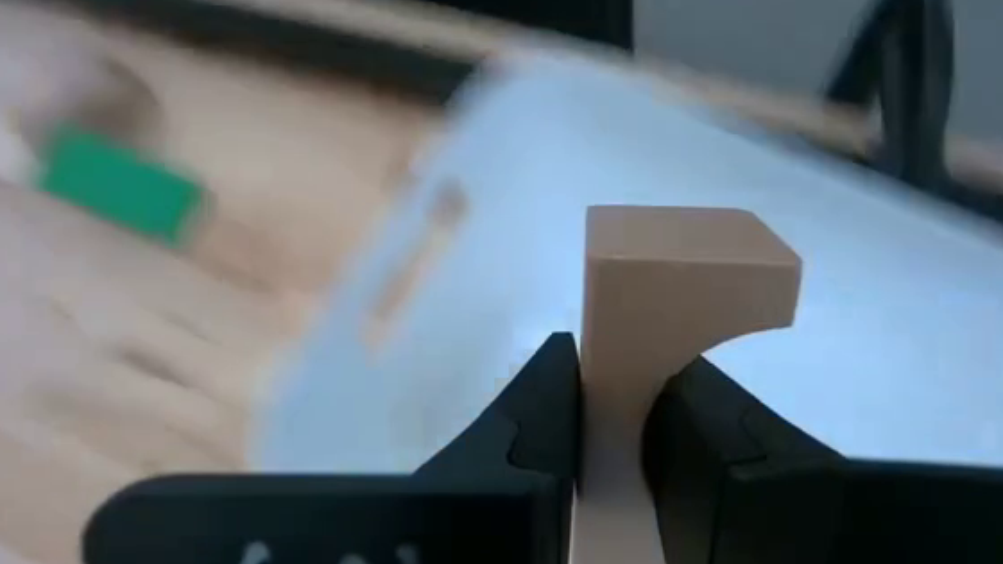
Which of these two is further from the camera: the green block at pixel (97, 174), the plain light wood block at pixel (690, 267)?
Answer:
That's the green block.
